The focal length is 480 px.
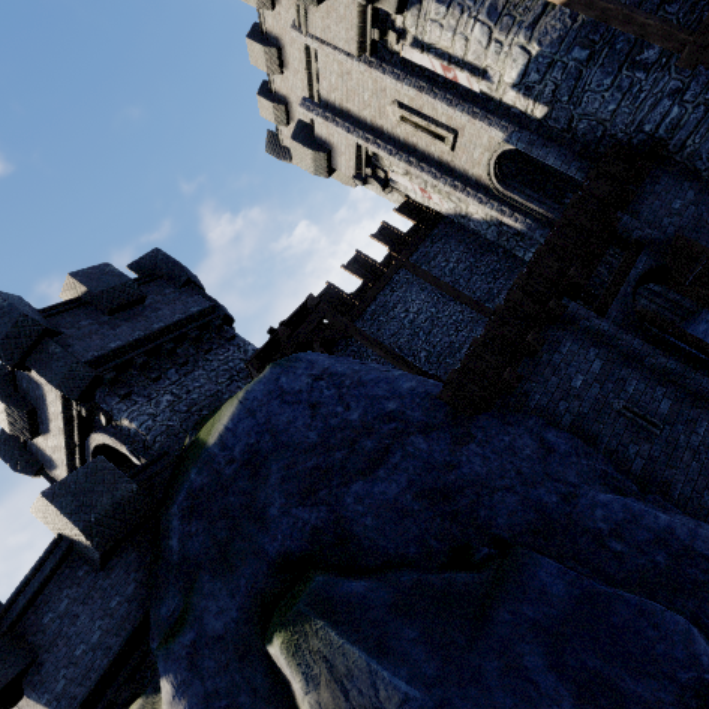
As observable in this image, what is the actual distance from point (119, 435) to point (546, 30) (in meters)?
15.7

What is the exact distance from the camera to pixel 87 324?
14125 mm

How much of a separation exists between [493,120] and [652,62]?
164 inches

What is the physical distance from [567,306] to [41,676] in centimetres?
1299

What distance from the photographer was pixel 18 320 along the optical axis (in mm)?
12845

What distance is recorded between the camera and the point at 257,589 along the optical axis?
7905mm

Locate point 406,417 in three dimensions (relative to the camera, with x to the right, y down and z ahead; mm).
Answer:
(1040, 1238, 9388)

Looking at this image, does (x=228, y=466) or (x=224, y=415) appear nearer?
(x=228, y=466)

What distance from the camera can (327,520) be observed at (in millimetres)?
8326

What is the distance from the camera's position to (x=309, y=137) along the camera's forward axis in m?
20.2

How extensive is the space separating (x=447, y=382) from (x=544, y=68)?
9.38 metres

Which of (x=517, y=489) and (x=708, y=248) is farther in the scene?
(x=708, y=248)

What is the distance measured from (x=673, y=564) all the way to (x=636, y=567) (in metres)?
0.52

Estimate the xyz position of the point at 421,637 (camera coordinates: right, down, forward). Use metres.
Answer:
(0.83, 3.47, 5.85)

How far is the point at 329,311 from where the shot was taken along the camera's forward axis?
47.5 ft

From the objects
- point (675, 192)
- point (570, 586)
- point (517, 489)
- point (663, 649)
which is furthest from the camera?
point (675, 192)

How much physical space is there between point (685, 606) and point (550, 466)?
260 cm

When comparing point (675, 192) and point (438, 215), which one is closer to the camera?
point (675, 192)

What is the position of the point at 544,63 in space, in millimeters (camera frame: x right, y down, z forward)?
(5149, -7844, 12783)

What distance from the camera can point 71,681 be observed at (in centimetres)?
961

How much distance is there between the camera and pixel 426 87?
49.1 feet

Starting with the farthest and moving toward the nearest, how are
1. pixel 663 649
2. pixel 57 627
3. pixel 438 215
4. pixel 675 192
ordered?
pixel 438 215 → pixel 675 192 → pixel 57 627 → pixel 663 649

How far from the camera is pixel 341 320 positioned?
14.4m
